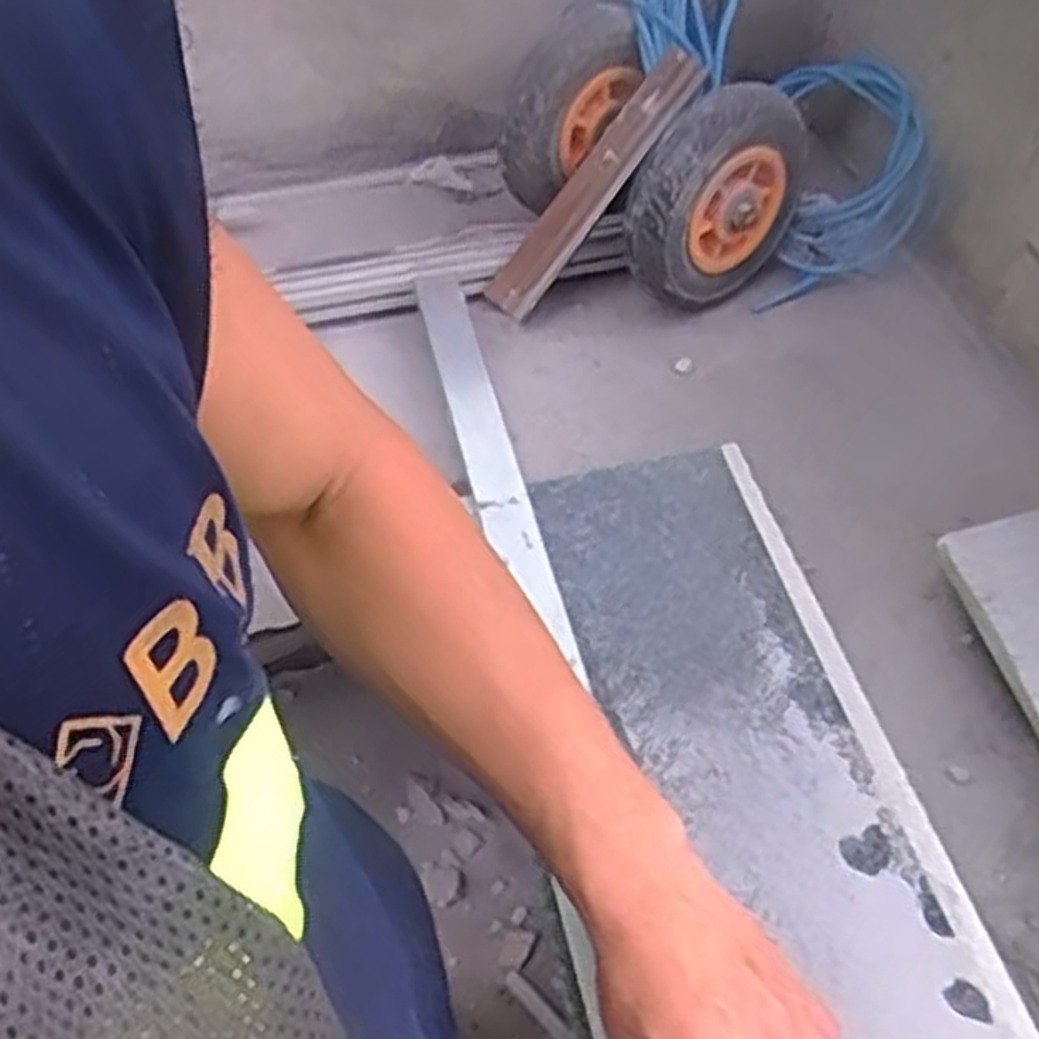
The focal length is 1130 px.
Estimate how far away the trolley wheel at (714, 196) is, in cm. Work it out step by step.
Edge pixels: (713, 89), (711, 306)
Actual size ≈ 18.3 cm
Size in the image = √((713 - 711)² + (306 - 89)²) = 217 px
Depth = focal length × actual size / size in the image = 1130 × 18.3 / 217 = 95.3 cm
